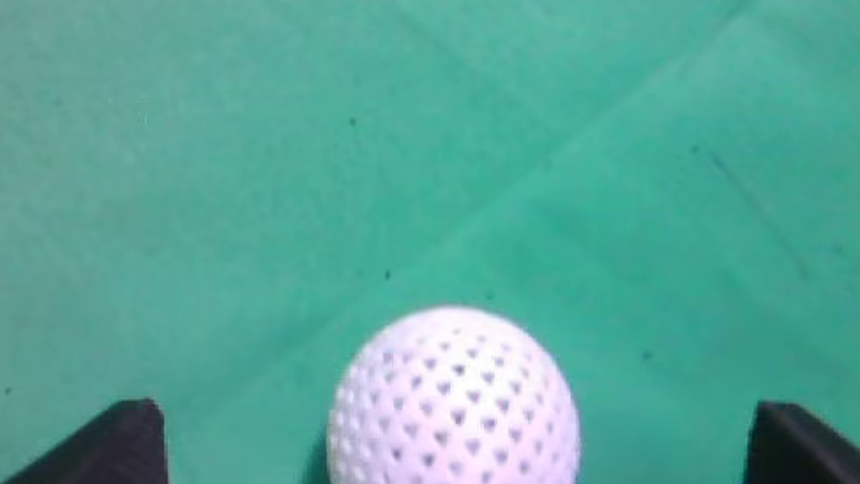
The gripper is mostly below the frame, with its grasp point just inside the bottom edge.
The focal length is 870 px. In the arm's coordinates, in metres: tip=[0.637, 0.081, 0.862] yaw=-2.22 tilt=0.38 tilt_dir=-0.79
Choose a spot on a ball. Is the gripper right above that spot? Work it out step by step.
Ball: pixel (452, 440)
Where the gripper would land: (461, 459)
Error right in the picture ≈ -0.001 m
Error up in the picture ≈ 0.003 m
Picture right, in the arm's axes = (cos(yaw), sin(yaw)) = (cos(-2.22), sin(-2.22)) = (-0.605, -0.797)
Picture up, in the arm's axes = (-sin(yaw), cos(yaw)) = (0.797, -0.605)
Move = error right * picture right + error up * picture up = -0.001 * (-0.605, -0.797) + 0.003 * (0.797, -0.605) = (0.003, -0.001) m
Goal = tip + move = (0.637, 0.081) + (0.003, -0.001) = (0.640, 0.080) m
Distance to move = sqrt(0.003^2 + (-0.001)^2) = 0.003 m
Lined up (within 0.02 m)? 0.003 < 0.02, so yes
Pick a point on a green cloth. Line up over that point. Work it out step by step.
Green cloth: pixel (232, 105)
Where the gripper would land: (461, 459)
Error right in the picture ≈ -0.041 m
Error up in the picture ≈ 0.057 m
Picture right, in the arm's axes = (cos(yaw), sin(yaw)) = (cos(-2.22), sin(-2.22)) = (-0.605, -0.797)
Picture up, in the arm's axes = (-sin(yaw), cos(yaw)) = (0.797, -0.605)
Move = error right * picture right + error up * picture up = -0.041 * (-0.605, -0.797) + 0.057 * (0.797, -0.605) = (0.070, -0.002) m
Goal = tip + move = (0.637, 0.081) + (0.070, -0.002) = (0.707, 0.079) m
Distance to move = sqrt(0.070^2 + (-0.002)^2) = 0.070 m
Already lined up (within 0.02 m)? 0.070 >= 0.02, so no
